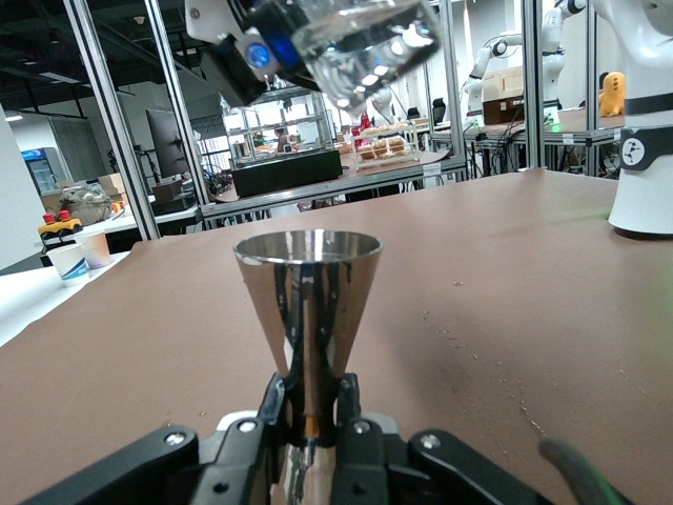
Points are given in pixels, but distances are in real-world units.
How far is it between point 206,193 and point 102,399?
4.740ft

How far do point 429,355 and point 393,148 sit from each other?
173.4cm

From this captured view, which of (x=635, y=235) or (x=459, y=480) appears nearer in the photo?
(x=459, y=480)

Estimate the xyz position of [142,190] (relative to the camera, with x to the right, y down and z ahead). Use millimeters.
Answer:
(-552, -185, 1136)

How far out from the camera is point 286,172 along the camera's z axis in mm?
1769

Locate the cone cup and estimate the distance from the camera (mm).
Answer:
(306,300), 116 mm

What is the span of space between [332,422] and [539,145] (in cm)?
127.2

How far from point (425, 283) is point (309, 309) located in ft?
1.503

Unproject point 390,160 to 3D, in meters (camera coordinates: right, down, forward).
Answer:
(0.249, -0.472, 1.994)

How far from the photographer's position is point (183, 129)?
167.8 centimetres

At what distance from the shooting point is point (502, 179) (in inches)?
44.93

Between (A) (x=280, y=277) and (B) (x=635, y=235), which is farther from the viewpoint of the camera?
(B) (x=635, y=235)

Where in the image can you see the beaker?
(364, 37)

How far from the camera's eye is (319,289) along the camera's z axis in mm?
115

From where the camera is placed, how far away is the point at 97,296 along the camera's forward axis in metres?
0.770

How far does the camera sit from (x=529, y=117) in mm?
1180

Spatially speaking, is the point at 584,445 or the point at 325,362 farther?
the point at 584,445

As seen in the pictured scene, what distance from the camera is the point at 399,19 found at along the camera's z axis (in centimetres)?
26.0

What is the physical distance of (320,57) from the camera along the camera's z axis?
0.276 m
